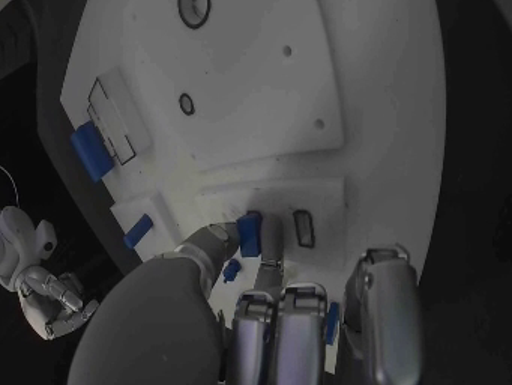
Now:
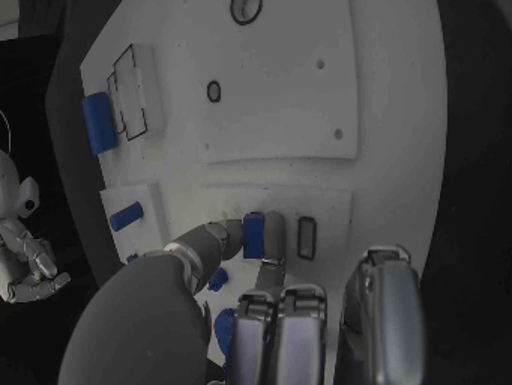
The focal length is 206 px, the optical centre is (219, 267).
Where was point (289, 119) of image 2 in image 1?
[265, 118]
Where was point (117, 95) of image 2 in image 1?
[101, 124]
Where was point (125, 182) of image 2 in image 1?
[131, 195]
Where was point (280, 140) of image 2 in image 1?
[261, 140]
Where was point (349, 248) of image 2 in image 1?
[349, 231]
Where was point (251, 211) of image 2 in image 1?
[247, 210]
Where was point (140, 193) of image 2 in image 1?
[145, 206]
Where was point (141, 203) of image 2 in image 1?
[149, 215]
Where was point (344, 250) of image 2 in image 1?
[343, 236]
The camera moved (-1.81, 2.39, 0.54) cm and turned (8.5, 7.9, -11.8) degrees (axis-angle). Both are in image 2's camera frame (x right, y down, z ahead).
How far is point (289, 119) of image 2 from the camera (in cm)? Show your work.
Same point in image 1: (265, 118)
Lens distortion: too large to triangulate
Estimated depth ≈ 10.0 cm
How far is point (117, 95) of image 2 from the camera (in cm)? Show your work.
Same point in image 1: (101, 124)
Lens distortion: too large to triangulate
Estimated depth ≈ 17.2 cm
